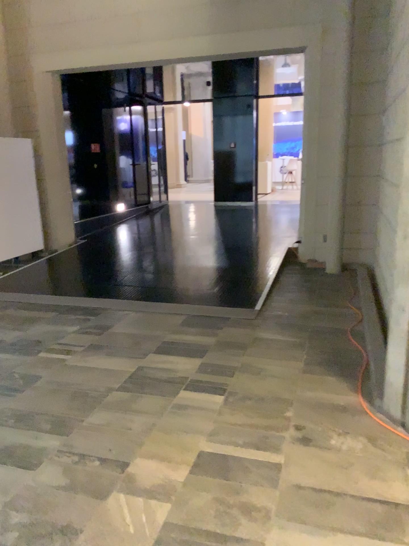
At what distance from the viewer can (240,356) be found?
3.59 meters

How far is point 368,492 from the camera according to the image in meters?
2.11

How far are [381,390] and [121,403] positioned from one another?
164 cm

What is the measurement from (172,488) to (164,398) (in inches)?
33.2

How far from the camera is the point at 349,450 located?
241cm

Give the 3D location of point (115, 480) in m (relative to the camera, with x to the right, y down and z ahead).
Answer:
(-0.43, 1.04, 2.21)

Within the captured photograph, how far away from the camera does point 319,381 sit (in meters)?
3.13

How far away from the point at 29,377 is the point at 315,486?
7.04 ft

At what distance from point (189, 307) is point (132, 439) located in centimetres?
233

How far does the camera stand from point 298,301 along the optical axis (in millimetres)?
4867

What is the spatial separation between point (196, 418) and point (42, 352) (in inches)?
64.8

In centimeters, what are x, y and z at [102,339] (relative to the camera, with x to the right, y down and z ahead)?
(-90, 64, 399)

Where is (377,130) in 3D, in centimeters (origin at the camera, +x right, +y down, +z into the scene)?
(180, -142, 469)

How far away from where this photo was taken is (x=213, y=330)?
414 cm

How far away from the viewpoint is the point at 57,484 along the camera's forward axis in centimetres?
219

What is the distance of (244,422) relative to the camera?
8.81ft

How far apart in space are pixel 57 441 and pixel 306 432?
1.40 m

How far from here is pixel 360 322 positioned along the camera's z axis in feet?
13.5
